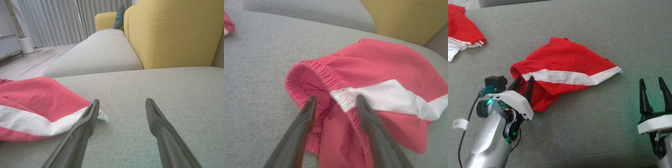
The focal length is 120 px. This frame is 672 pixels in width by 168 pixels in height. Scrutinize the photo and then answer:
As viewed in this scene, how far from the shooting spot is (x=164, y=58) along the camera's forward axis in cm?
51.6

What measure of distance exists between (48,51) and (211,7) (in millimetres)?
3384

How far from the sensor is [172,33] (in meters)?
0.465

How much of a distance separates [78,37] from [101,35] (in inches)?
95.40

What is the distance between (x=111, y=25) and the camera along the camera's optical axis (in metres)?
2.618

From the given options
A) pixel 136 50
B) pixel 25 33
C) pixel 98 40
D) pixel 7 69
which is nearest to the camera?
pixel 136 50

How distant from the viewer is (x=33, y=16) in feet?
11.413

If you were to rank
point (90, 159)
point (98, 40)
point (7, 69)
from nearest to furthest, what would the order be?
point (90, 159) → point (98, 40) → point (7, 69)

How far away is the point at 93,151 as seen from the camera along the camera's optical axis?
0.160 metres

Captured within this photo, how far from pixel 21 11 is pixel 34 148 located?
449.1 centimetres

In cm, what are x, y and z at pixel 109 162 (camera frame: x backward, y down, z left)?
(-14.4, 10.4, 0.3)

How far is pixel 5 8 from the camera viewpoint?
286.5 cm

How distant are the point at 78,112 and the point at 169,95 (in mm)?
193

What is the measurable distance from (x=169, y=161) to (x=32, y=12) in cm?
453.9

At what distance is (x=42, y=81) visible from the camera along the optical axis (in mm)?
231

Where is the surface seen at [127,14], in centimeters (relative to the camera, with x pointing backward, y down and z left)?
(-165.8, -96.6, -21.2)

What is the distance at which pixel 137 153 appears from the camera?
150 millimetres

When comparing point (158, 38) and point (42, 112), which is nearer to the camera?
point (42, 112)

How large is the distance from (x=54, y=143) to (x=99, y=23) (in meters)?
2.902

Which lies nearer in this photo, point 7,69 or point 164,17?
point 164,17

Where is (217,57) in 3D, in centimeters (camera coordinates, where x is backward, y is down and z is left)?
(-50.0, -12.5, -48.9)

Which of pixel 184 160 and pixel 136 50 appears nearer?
pixel 184 160

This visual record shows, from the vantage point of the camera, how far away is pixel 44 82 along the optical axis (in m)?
0.229
